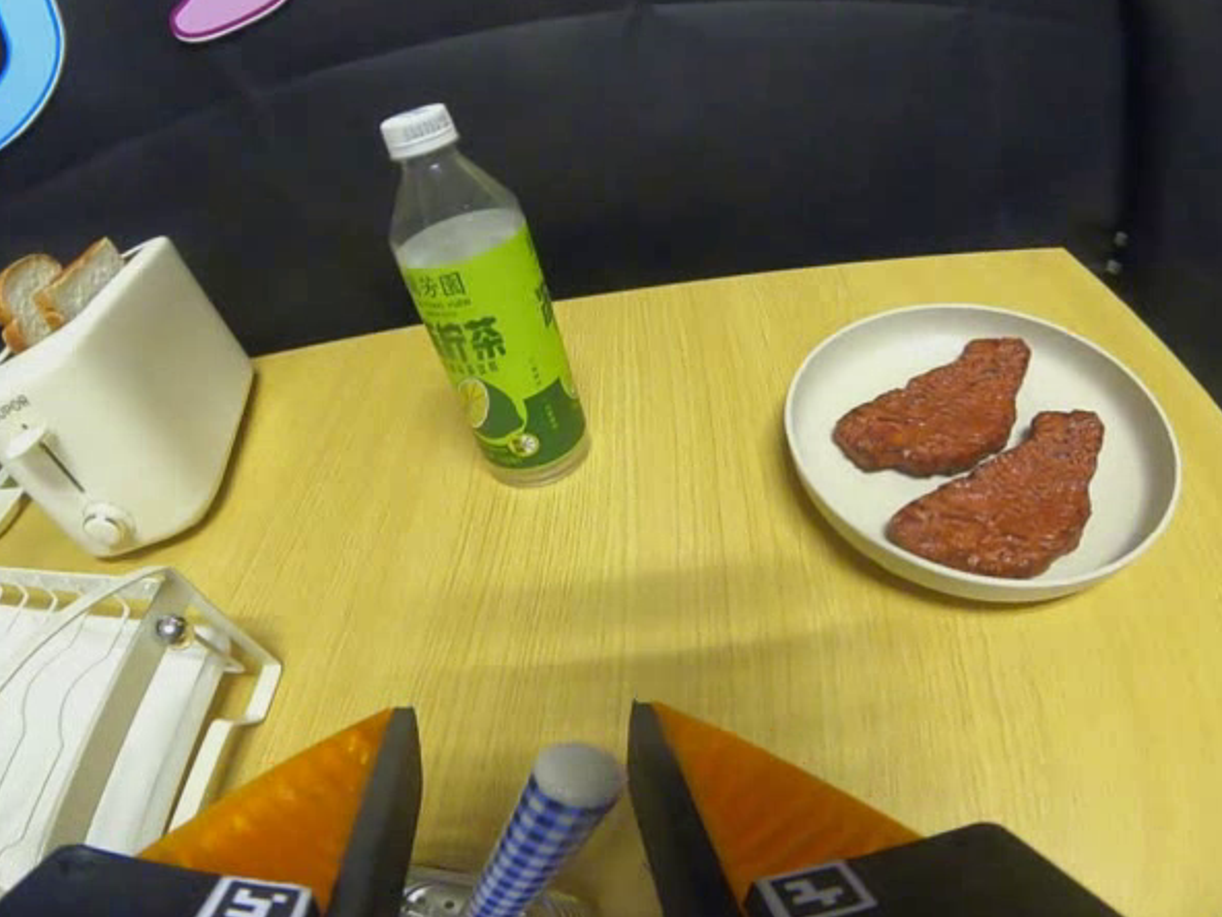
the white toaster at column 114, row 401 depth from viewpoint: 336mm
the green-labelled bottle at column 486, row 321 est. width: 58mm
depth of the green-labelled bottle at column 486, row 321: 278mm
